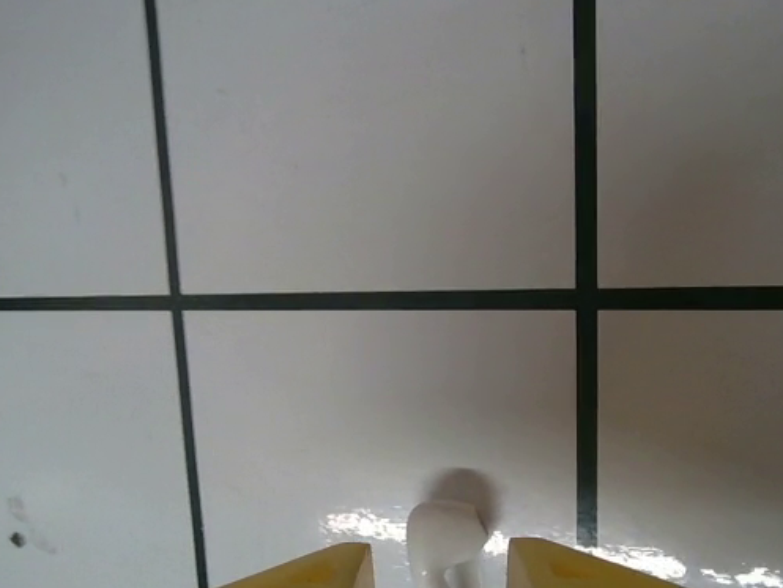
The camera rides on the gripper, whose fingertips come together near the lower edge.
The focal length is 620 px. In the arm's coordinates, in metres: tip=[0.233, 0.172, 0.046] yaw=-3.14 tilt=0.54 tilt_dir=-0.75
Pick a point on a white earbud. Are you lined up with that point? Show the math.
White earbud: at (443, 547)
Spot straight below the gripper: (511, 492)
Gap right in the image: about -0.013 m
Gap up in the image: about -0.012 m
Image right, in the arm's axes = (cos(yaw), sin(yaw)) = (cos(-3.14), sin(-3.14)) = (-1.000, -0.002)
Image up, in the arm's axes = (-sin(yaw), cos(yaw)) = (0.002, -1.000)
Move = gap right * image right + gap up * image up = -0.013 * (-1.000, -0.002) + (-0.012) * (0.002, -1.000) = (0.013, 0.012) m
Goal = tip + move = (0.233, 0.172) + (0.013, 0.012) = (0.246, 0.184) m
Length of the move = sqrt(0.013^2 + 0.012^2) = 0.018 m
Lined up (within 0.02 m)? 0.018 < 0.02, so yes
